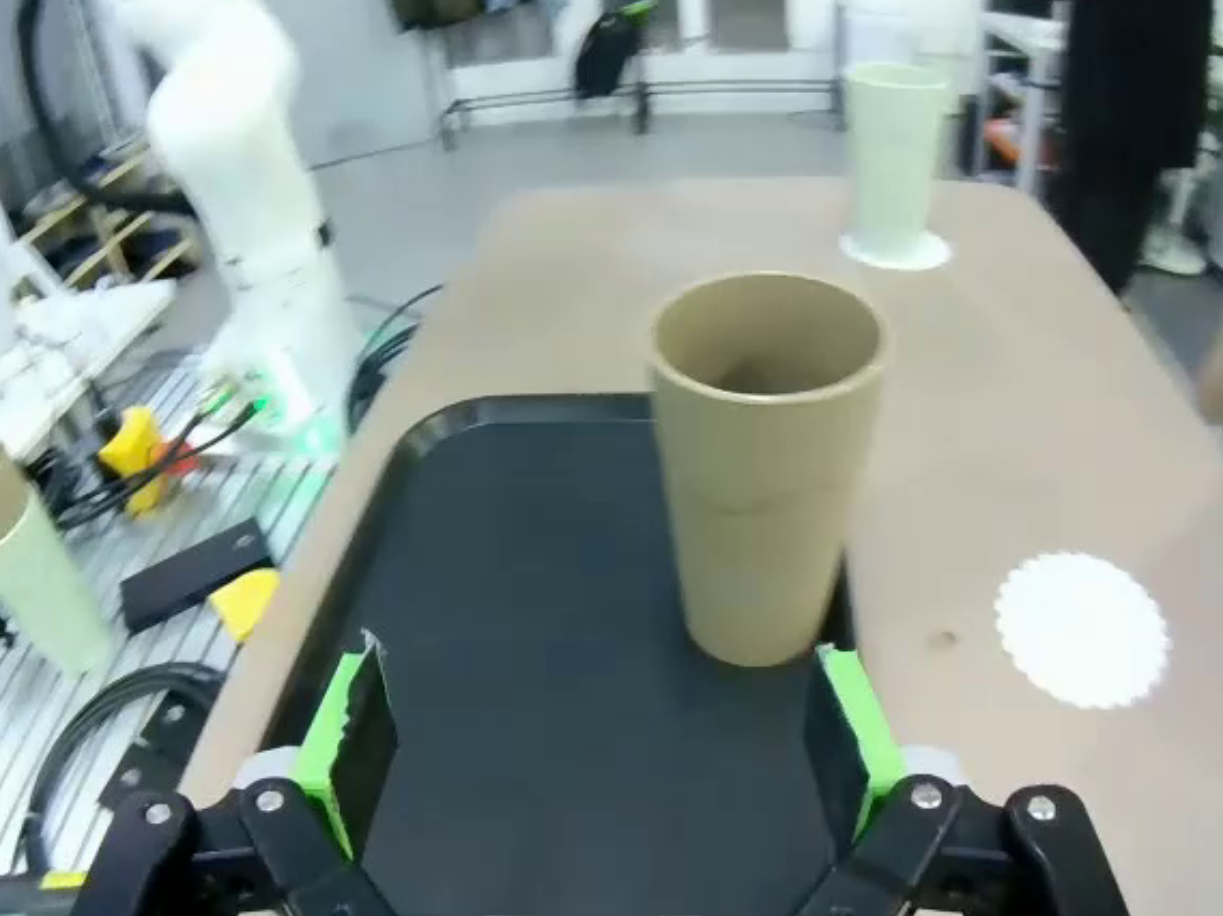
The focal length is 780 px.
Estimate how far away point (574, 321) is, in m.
0.601
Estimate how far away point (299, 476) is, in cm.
72.3
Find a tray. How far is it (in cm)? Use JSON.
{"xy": [592, 773], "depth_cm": 31.0}
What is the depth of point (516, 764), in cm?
31.6
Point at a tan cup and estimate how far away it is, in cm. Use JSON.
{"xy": [768, 360], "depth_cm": 31.2}
